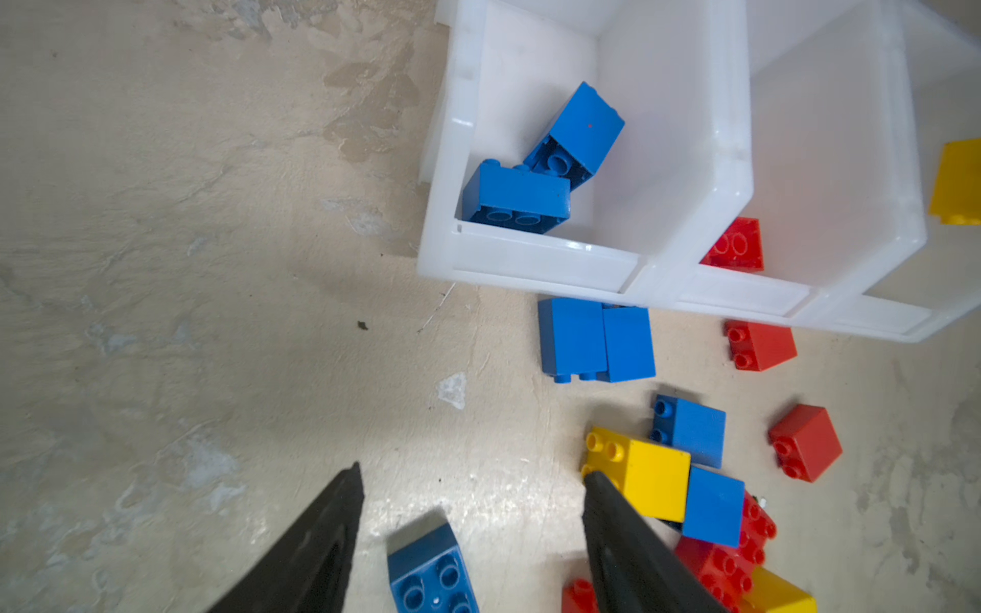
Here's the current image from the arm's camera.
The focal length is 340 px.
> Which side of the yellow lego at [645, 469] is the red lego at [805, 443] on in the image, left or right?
Right.
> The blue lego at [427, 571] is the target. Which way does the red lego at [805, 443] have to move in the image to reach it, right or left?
Left.
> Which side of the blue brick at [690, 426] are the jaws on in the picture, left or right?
Left.
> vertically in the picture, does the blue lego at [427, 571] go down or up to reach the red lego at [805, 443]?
Up.
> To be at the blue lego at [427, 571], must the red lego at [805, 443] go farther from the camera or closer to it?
Closer.
